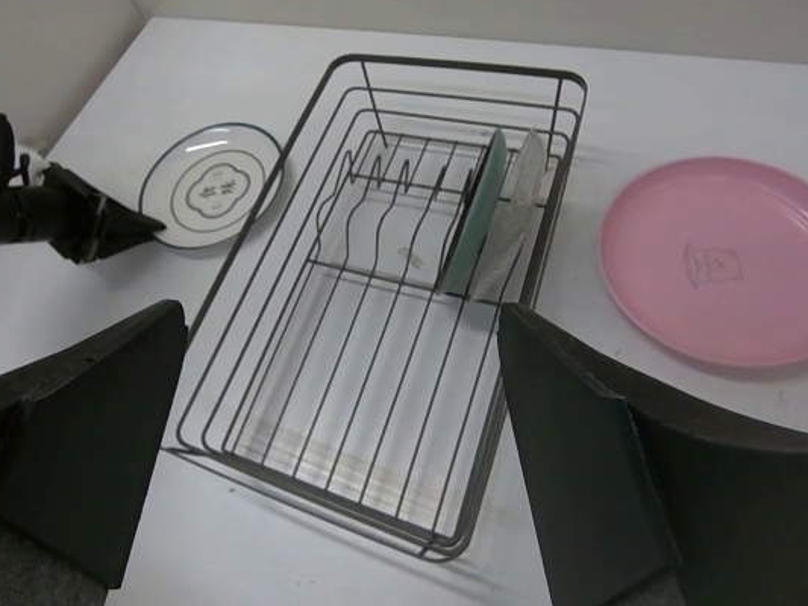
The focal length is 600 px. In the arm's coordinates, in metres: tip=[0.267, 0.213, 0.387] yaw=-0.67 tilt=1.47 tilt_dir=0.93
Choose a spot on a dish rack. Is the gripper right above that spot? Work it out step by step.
Dish rack: pixel (346, 399)
Going straight down, the gripper lands at: (487, 530)
Gap right in the picture ≈ -0.112 m
Gap up in the picture ≈ 0.109 m
Picture right, in the arm's axes = (cos(yaw), sin(yaw)) = (cos(-0.67), sin(-0.67)) = (0.784, -0.621)
Picture up, in the arm's axes = (-sin(yaw), cos(yaw)) = (0.621, 0.784)
Move = gap right × picture right + gap up × picture up = -0.112 × (0.784, -0.621) + 0.109 × (0.621, 0.784) = (-0.020, 0.155) m
New position = tip + move = (0.267, 0.213) + (-0.020, 0.155) = (0.247, 0.368) m
Length of the move = √((-0.020)² + 0.155²) = 0.156 m
Lined up (within 0.02 m)? 0.156 ≥ 0.02, so no
